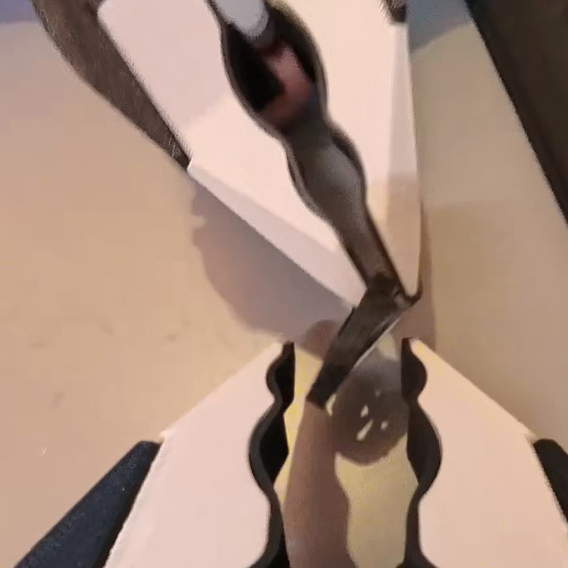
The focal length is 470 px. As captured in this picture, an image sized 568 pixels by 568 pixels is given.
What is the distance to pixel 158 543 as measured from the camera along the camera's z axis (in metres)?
0.069

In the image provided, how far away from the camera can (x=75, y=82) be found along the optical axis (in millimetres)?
288

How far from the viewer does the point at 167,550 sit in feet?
0.221

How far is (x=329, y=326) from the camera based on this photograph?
19.0 centimetres

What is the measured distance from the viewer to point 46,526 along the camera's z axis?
0.557 ft

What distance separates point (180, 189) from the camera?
0.240 meters

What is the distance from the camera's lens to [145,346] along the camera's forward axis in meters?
0.201

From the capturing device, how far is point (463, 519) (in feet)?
0.218
